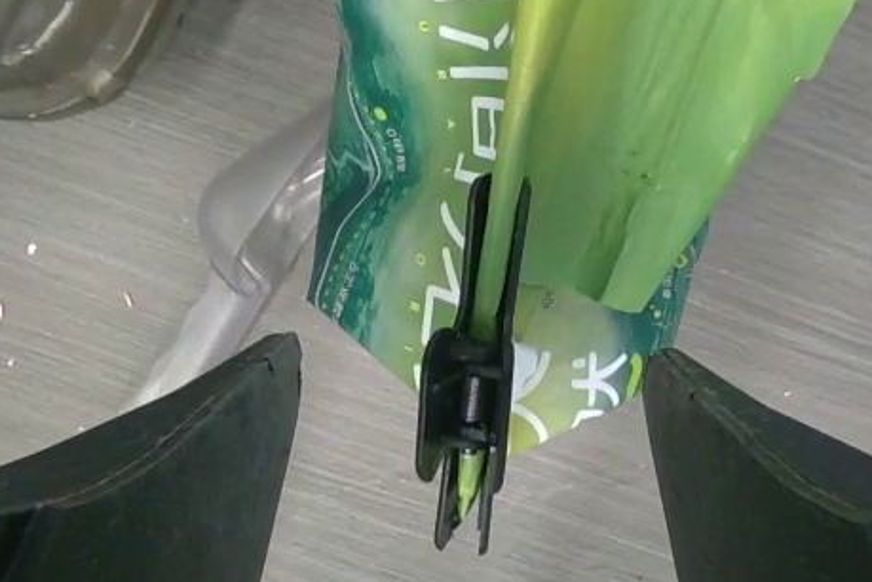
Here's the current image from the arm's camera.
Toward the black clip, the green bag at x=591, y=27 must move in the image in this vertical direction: down.
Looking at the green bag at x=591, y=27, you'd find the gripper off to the left in this shot.
